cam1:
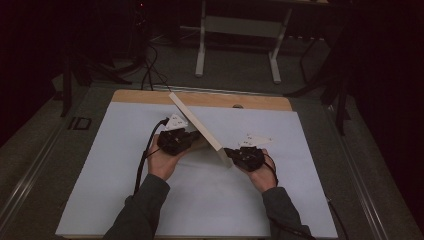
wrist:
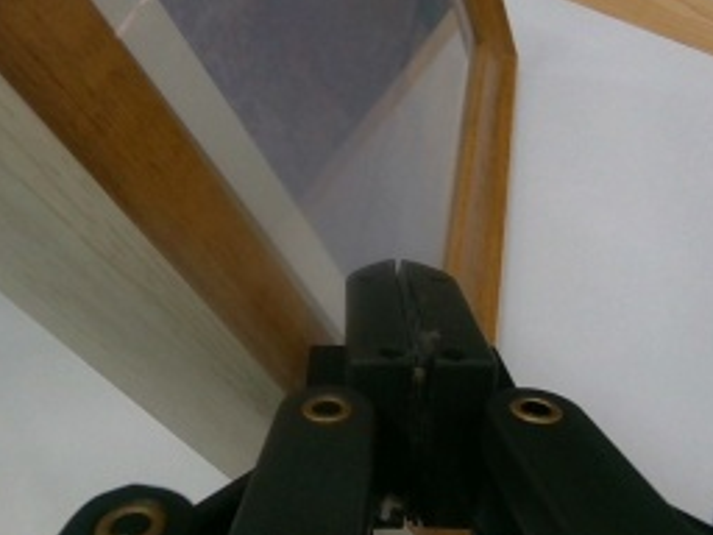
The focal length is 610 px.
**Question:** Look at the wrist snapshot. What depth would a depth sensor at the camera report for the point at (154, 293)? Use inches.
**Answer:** 3.2 inches

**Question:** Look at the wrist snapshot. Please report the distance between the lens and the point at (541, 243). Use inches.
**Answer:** 9.0 inches

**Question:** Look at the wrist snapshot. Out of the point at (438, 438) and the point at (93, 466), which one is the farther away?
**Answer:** The point at (93, 466)

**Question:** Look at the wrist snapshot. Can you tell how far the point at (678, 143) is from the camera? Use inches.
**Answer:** 10.3 inches

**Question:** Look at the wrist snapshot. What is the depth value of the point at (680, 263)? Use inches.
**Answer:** 8.6 inches

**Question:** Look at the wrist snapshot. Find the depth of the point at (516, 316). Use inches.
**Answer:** 8.1 inches

